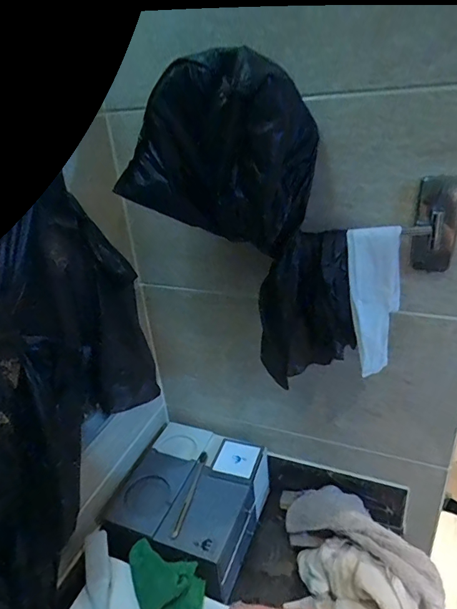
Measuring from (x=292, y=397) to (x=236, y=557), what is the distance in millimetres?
305

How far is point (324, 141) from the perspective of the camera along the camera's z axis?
0.525 m

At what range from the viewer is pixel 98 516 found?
2.407 ft

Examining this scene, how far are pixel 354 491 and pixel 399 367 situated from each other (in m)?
0.305

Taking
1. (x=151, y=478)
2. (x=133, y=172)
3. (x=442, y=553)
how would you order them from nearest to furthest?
1. (x=133, y=172)
2. (x=151, y=478)
3. (x=442, y=553)

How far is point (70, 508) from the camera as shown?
618 mm

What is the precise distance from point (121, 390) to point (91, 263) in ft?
0.710

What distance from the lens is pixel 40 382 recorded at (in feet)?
1.748

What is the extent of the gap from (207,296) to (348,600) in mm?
549

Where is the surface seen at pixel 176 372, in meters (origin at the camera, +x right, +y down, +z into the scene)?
(-0.107, 0.139, 0.869)

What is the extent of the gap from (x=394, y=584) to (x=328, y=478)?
214 millimetres

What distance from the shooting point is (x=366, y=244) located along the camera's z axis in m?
0.543

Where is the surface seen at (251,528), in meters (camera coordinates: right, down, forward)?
(0.045, 0.433, 0.816)

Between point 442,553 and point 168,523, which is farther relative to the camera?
point 442,553

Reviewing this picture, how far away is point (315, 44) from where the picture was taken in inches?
18.11

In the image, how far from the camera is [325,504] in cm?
76.8

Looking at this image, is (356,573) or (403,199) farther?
(356,573)

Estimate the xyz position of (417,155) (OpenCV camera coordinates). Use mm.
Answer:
(223, -177, 499)

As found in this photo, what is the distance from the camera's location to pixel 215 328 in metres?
0.771

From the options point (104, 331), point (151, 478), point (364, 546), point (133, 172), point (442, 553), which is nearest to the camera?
point (133, 172)

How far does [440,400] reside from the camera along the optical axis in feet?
2.291

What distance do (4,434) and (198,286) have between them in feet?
1.191

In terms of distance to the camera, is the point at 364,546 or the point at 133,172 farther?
the point at 364,546
